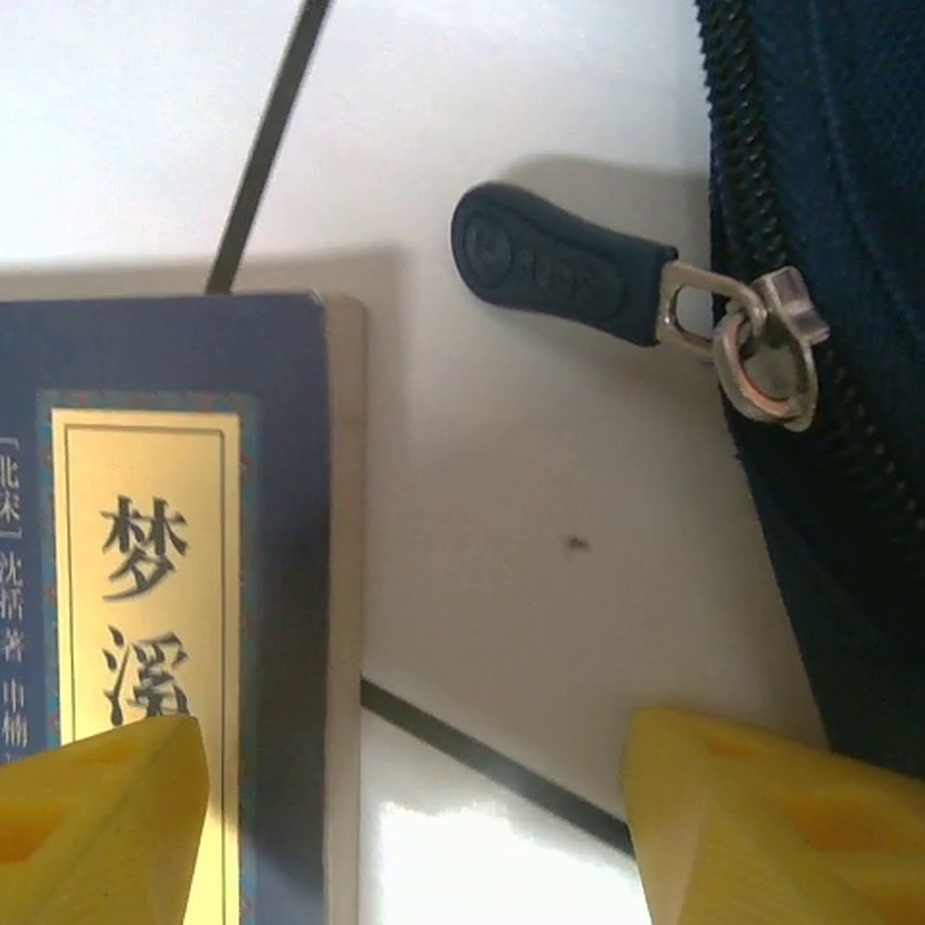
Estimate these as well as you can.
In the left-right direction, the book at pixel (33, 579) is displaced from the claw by 5.4 cm to the left.
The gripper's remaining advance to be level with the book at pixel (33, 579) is 2.1 cm.
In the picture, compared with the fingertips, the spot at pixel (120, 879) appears lower.
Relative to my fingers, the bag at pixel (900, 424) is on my right.
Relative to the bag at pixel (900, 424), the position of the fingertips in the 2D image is lower.
